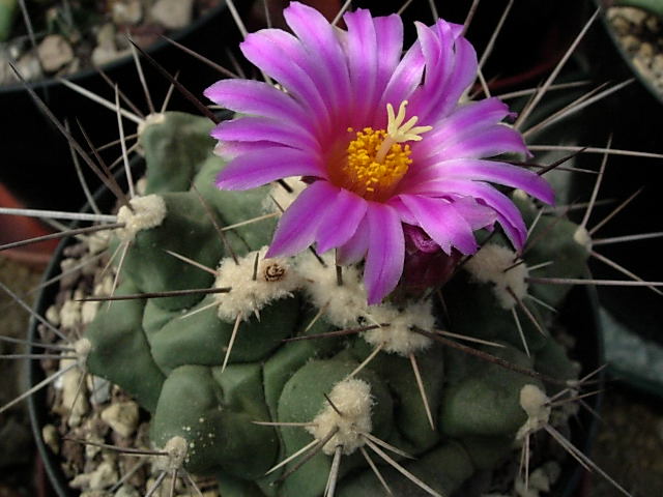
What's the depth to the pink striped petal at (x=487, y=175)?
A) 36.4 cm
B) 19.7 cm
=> B
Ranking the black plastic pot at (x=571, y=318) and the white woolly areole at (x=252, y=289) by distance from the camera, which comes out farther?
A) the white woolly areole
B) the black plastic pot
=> B
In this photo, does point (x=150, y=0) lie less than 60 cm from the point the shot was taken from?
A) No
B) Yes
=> B
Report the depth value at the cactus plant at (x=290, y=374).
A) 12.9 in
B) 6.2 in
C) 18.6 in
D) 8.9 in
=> D
